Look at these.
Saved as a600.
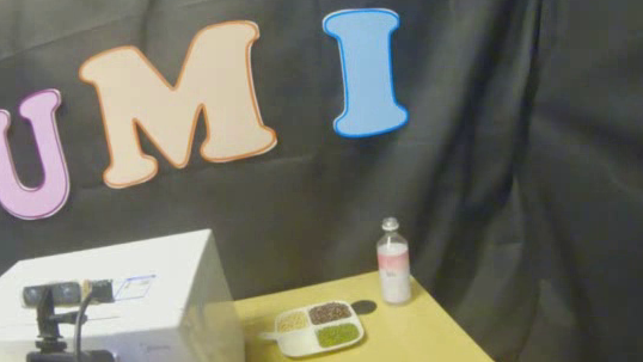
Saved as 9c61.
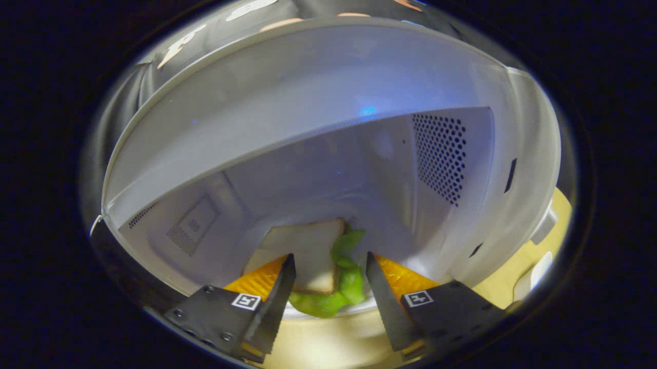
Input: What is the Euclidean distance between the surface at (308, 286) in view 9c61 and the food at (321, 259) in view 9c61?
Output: ~36 millimeters
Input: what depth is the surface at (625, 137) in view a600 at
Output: ~546 millimeters
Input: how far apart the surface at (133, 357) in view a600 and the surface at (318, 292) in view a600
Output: ~522 millimeters
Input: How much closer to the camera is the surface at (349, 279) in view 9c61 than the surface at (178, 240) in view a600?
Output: 460 millimeters
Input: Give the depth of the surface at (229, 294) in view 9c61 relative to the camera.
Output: ~59 millimeters
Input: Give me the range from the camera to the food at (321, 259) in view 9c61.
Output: ~150 millimeters
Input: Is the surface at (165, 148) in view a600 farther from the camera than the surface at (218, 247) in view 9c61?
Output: yes
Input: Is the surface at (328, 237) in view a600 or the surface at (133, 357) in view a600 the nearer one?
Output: the surface at (133, 357) in view a600
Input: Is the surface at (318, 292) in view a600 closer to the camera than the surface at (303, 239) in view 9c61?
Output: no
